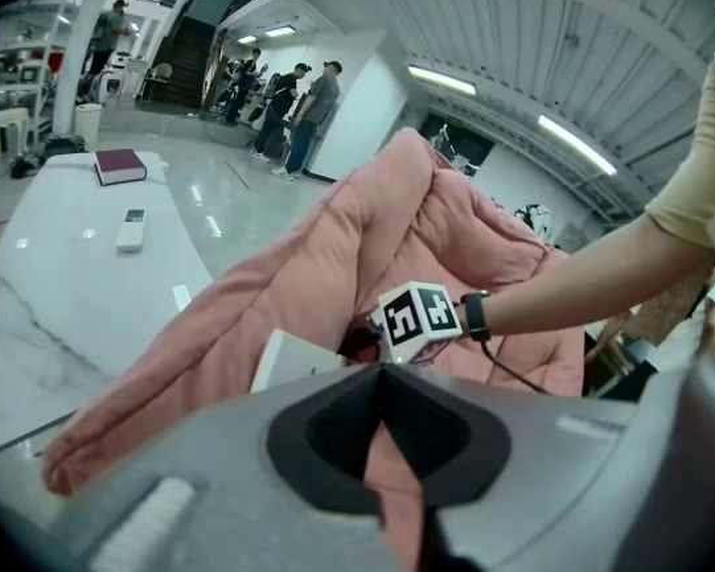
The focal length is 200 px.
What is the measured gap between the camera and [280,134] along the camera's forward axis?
2.621 m

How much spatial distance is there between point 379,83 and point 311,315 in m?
4.174

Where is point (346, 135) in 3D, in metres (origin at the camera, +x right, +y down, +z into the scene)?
(-0.228, -2.607, 2.913)

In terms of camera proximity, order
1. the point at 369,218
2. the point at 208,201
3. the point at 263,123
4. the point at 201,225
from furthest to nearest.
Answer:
the point at 263,123 → the point at 208,201 → the point at 201,225 → the point at 369,218

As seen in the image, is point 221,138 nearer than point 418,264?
No

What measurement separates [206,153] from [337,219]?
3.154 metres

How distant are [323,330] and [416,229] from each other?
30.2cm

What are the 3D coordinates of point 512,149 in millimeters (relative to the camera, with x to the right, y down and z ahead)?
(3105, -2718, 2797)

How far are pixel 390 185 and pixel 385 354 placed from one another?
277mm

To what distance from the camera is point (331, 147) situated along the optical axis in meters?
2.909

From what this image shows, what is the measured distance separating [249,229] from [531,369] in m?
1.677

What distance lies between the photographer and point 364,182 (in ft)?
0.978

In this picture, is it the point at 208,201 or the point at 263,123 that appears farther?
the point at 263,123

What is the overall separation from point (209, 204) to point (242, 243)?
0.583 metres

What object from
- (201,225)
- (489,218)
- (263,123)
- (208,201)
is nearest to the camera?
(489,218)

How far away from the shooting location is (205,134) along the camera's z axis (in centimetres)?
227.2

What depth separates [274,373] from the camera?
0.502 ft

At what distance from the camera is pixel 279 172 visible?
242.4cm

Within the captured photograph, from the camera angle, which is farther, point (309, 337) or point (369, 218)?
point (369, 218)

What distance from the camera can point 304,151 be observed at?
7.759 ft

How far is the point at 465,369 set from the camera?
0.381 meters

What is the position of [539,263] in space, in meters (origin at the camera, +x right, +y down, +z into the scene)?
(0.477, -0.049, 0.402)

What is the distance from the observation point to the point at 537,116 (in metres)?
1.699
